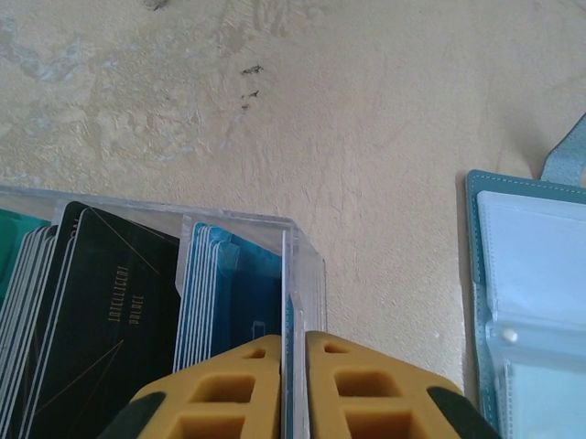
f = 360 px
In this photo, which edge of the teal credit card at 15,224 faces toward the black card at 113,347: left or right?
Answer: right
To list the black card at 113,347 after the teal credit card at 15,224 when naming things across the image from one edge to the other, which edge, left or right, do you begin at?
Answer: left
